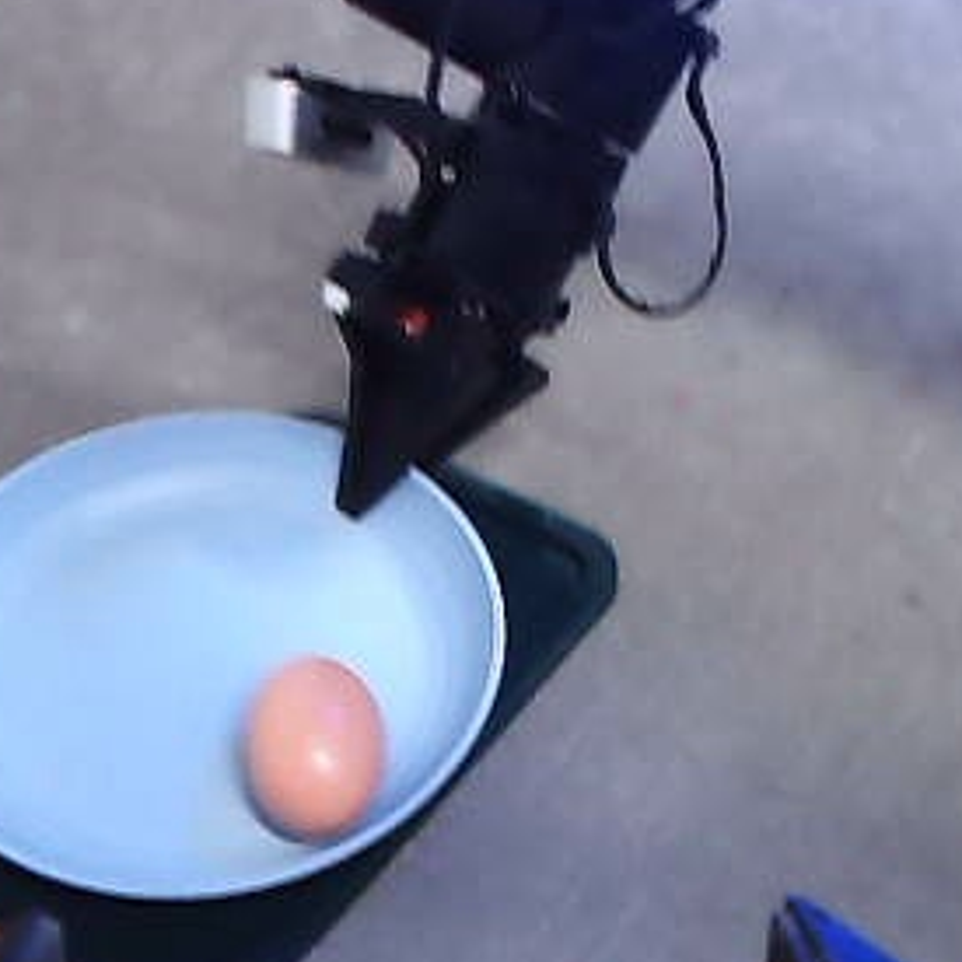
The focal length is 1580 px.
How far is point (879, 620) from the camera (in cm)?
56.2
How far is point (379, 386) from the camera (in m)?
0.534
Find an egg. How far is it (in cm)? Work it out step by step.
Location: (313, 722)
Edges: (246, 746), (383, 746)
Size in pixels = 383 - 246 = 137 px
Physical size ≈ 4.3 cm
Distance = focal length * physical size / size in pixels = 1580 * 4.3 / 137 = 49.6 cm
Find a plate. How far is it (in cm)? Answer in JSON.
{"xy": [89, 634], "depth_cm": 56.7}
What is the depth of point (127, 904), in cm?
49.1
